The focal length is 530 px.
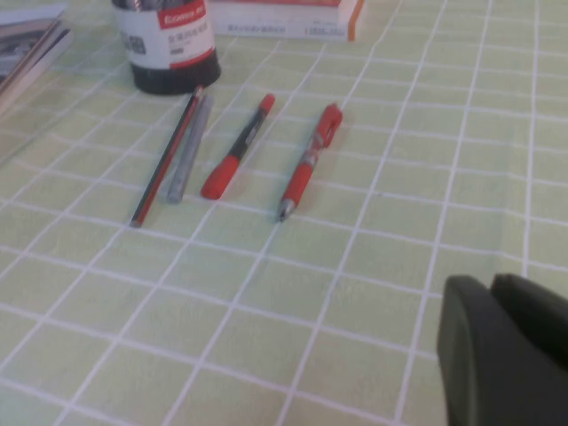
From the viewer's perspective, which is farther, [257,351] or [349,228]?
[349,228]

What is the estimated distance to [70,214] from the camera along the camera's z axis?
36.3cm

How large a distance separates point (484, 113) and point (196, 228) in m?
0.242

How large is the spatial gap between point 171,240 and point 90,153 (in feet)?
0.420

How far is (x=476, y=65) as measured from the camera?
0.476 meters

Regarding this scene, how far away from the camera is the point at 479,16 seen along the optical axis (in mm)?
551

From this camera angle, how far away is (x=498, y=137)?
394 mm

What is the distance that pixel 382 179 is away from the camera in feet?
1.202

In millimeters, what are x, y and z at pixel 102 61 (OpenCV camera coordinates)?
(-173, -157, 537)

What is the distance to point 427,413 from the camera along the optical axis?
9.47 inches

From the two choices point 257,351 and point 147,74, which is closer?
point 257,351

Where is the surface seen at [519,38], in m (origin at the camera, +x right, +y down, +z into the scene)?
(0.229, -0.170, 0.510)

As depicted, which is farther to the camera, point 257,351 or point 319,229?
point 319,229

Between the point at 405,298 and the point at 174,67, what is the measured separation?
0.298 metres

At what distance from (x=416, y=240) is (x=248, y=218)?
106 millimetres

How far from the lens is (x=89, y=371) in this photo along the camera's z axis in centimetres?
27.0

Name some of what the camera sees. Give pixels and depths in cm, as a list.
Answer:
- red click pen (309,163): 37.1 cm
- holder (167,49): 46.4 cm

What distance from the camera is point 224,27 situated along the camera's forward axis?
575mm
